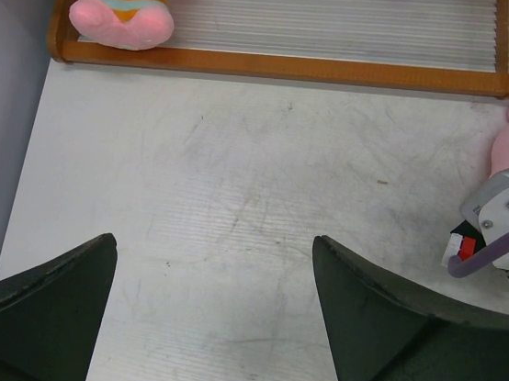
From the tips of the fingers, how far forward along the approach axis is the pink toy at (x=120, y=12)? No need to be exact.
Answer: 26 cm
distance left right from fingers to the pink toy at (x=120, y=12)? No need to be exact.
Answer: left: 10 cm
